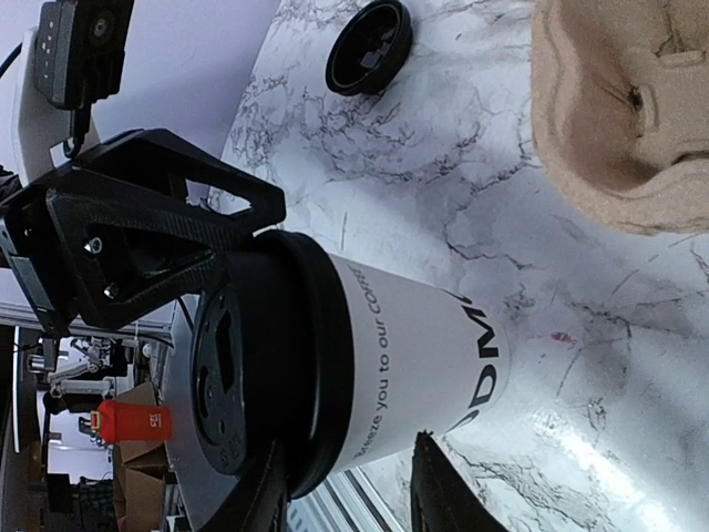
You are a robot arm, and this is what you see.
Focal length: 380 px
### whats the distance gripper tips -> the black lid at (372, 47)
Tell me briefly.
Close to 29.5 cm.

